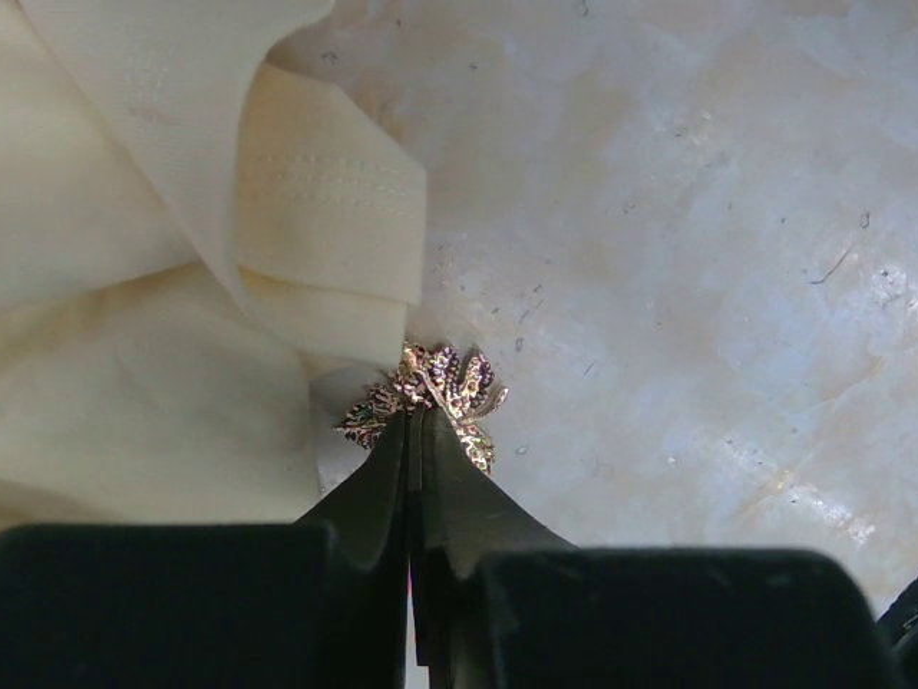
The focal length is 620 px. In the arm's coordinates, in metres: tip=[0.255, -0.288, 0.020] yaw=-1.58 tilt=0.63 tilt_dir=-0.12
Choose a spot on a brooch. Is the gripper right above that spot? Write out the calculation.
Brooch: at (432, 388)
Where the gripper would land: (418, 415)
Error right in the picture ≈ 0.003 m
Error up in the picture ≈ 0.007 m
Picture right, in the arm's axes = (cos(yaw), sin(yaw)) = (cos(-1.58), sin(-1.58)) = (-0.009, -1.000)
Picture up, in the arm's axes = (-sin(yaw), cos(yaw)) = (1.000, -0.009)
Move = error right × picture right + error up × picture up = 0.003 × (-0.009, -1.000) + 0.007 × (1.000, -0.009) = (0.007, -0.003) m
Target = tip + move = (0.255, -0.288) + (0.007, -0.003) = (0.262, -0.291) m
Distance to move = √(0.007² + (-0.003)²) = 0.008 m
Lined up (within 0.02 m)? 0.008 < 0.02, so yes
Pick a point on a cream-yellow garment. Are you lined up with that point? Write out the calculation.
Cream-yellow garment: at (17, 287)
Where the gripper would land: (418, 415)
Error right in the picture ≈ -0.076 m
Error up in the picture ≈ 0.037 m
Picture right, in the arm's axes = (cos(yaw), sin(yaw)) = (cos(-1.58), sin(-1.58)) = (-0.009, -1.000)
Picture up, in the arm's axes = (-sin(yaw), cos(yaw)) = (1.000, -0.009)
Move = error right × picture right + error up × picture up = -0.076 × (-0.009, -1.000) + 0.037 × (1.000, -0.009) = (0.038, 0.076) m
Target = tip + move = (0.255, -0.288) + (0.038, 0.076) = (0.293, -0.212) m
Distance to move = √(0.038² + 0.076²) = 0.085 m
Lined up (within 0.02 m)? 0.085 ≥ 0.02, so no
